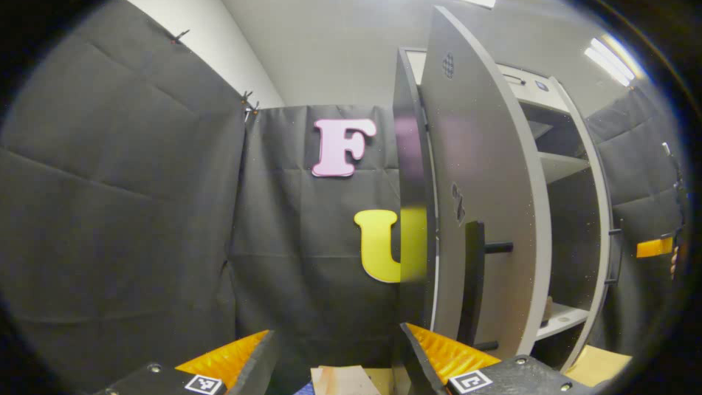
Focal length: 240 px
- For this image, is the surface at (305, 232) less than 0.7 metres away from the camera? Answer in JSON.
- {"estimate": false}
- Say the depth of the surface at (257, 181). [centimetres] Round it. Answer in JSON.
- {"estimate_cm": 91}
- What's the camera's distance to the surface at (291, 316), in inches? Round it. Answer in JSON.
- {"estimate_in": 30}
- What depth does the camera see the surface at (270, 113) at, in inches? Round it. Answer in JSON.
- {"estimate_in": 40}
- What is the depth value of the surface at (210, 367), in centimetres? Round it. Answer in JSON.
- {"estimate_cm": 7}
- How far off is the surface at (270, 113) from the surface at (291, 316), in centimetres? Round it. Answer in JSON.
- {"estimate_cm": 102}
